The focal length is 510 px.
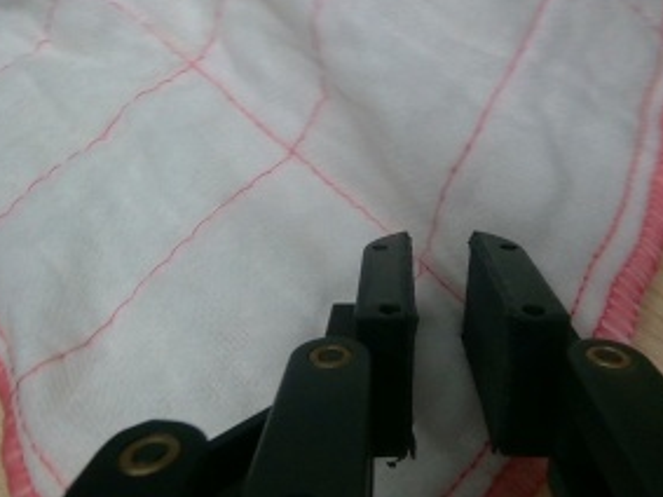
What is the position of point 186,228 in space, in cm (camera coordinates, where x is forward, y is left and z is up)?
(11.7, 3.2, 0.4)

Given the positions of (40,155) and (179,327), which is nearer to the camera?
(179,327)

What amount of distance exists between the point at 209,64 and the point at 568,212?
11.1 centimetres

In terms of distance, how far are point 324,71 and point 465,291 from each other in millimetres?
85

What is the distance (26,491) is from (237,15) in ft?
0.453

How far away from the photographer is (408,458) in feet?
0.278

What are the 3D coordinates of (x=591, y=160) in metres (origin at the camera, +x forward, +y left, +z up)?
(0.119, -0.064, 0.022)

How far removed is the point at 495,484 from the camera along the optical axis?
0.080 meters

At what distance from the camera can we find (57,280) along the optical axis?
0.377 feet

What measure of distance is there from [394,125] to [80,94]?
95mm

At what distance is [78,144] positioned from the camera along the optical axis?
5.55 inches

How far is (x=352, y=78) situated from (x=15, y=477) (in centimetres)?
12.1

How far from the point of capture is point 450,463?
8.3cm

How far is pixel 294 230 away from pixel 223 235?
0.050 feet

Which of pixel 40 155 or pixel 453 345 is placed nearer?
pixel 453 345

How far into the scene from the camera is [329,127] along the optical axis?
131mm

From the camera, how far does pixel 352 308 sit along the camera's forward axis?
87 mm

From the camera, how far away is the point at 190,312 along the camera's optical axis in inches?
4.11

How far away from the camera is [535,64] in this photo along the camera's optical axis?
13.7 centimetres

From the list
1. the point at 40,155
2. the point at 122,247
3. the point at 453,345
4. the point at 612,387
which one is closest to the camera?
the point at 612,387

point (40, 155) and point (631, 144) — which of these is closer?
point (631, 144)

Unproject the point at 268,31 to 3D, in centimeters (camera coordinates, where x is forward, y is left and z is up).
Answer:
(16.1, 1.9, 6.7)

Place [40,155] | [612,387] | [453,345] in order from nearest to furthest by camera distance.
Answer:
[612,387] → [453,345] → [40,155]
